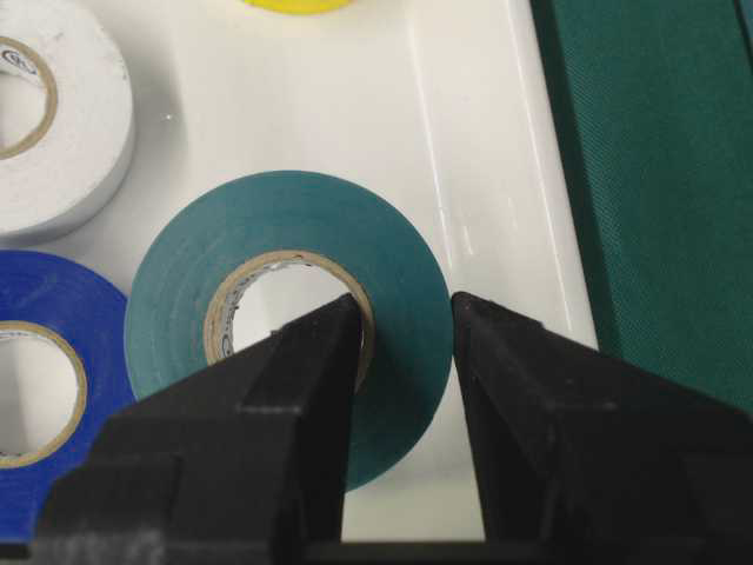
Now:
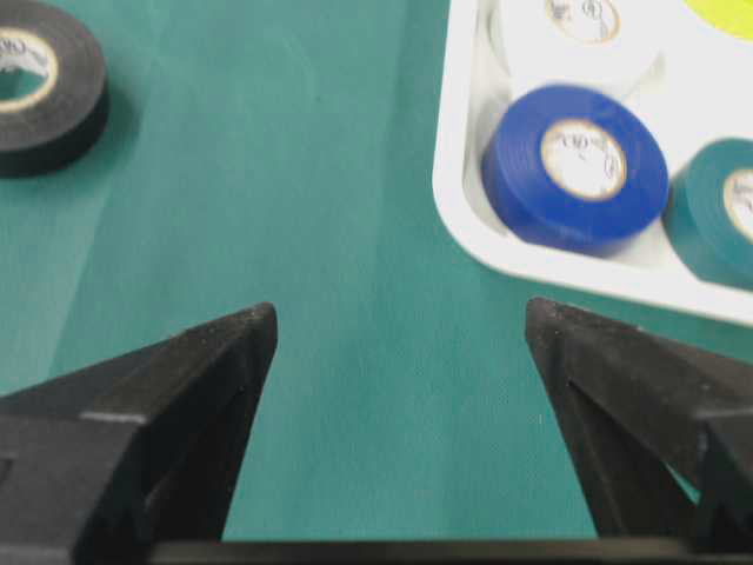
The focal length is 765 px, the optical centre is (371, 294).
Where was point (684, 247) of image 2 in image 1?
hidden
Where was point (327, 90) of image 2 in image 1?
out of view
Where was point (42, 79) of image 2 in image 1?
out of view
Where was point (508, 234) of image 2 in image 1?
out of view
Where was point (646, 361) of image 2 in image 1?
on the gripper
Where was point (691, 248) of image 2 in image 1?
hidden
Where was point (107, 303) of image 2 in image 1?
out of view
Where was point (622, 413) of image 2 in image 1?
on the gripper
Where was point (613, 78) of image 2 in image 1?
[53, 209]
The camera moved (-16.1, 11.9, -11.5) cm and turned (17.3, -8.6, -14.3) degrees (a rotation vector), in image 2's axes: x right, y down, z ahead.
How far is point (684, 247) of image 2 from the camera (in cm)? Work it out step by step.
Same point in image 1: hidden, so can't triangulate
Depth ≈ 32.2 cm
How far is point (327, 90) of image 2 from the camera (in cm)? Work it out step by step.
Same point in image 1: out of view, so can't triangulate
Depth ≈ 32.9 cm
